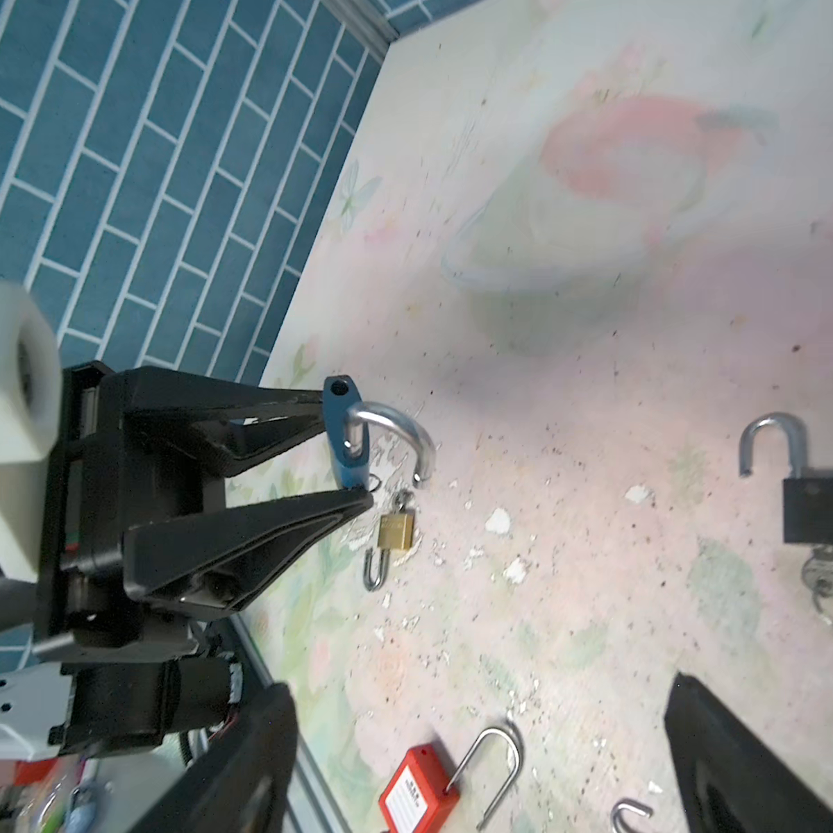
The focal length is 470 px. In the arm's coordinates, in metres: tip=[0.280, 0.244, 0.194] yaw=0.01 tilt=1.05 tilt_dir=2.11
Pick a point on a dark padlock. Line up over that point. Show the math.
Dark padlock: pixel (826, 505)
Spot straight below the gripper: (725, 661)
Gap right in the picture ~ 0.056 m
Gap up in the picture ~ 0.060 m
Picture right, in the arm's axes = (cos(yaw), sin(yaw)) = (cos(0.01), sin(0.01)) = (1.000, 0.010)
Picture up, in the arm's axes = (-sin(yaw), cos(yaw)) = (-0.010, 1.000)
Move = gap right * picture right + gap up * picture up = 0.056 * (1.000, 0.010) + 0.060 * (-0.010, 1.000) = (0.055, 0.061) m
New position = tip + move = (0.280, 0.244) + (0.055, 0.061) = (0.335, 0.305) m
Length of the move = sqrt(0.055**2 + 0.061**2) = 0.082 m
Lined up before the move (within 0.02 m)? 0.082 >= 0.02, so no
